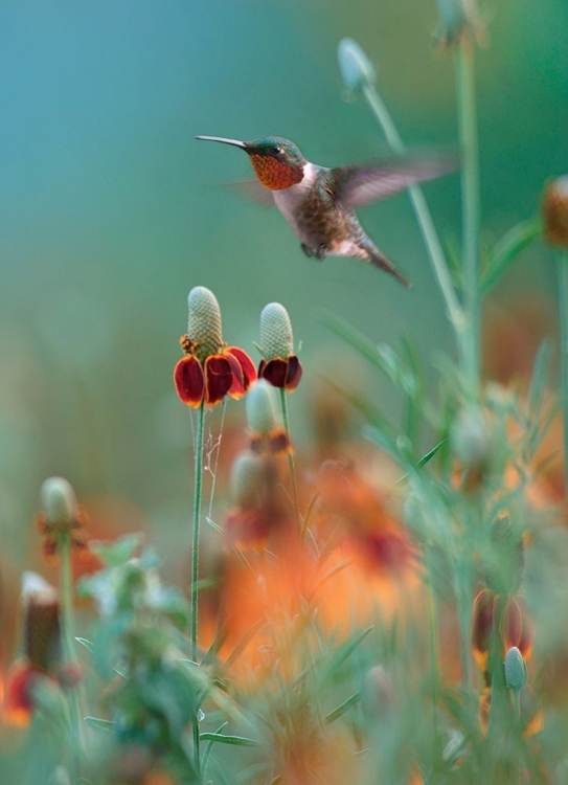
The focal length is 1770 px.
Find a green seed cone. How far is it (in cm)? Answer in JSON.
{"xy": [204, 322], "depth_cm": 52.7}
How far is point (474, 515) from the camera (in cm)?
53.0
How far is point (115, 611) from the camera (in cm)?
43.6
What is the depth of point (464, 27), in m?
0.734
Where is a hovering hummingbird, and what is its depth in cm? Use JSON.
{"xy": [330, 195], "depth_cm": 68.9}
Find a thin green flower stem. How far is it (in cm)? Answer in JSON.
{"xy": [196, 559], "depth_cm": 48.6}
